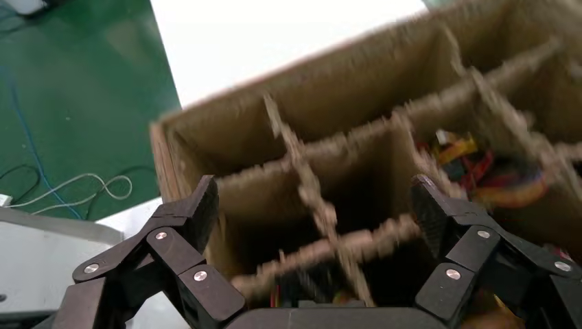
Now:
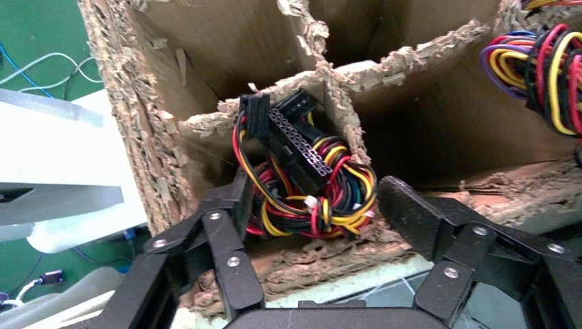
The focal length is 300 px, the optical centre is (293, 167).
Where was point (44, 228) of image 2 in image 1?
out of view
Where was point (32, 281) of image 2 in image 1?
out of view
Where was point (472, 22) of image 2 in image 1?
hidden
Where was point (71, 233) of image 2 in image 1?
out of view
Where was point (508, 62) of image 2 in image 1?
hidden
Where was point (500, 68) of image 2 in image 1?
hidden
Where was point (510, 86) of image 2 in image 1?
hidden
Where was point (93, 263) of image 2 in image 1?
out of view
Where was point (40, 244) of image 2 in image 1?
out of view
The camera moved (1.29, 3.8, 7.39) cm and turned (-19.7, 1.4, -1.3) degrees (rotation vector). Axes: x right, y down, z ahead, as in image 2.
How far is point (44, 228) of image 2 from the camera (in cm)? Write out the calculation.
In image 1: out of view, so can't triangulate
Depth by eye: about 125.0 cm
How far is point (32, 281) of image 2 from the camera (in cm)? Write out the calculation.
In image 1: out of view, so can't triangulate
Depth by eye: about 162.8 cm
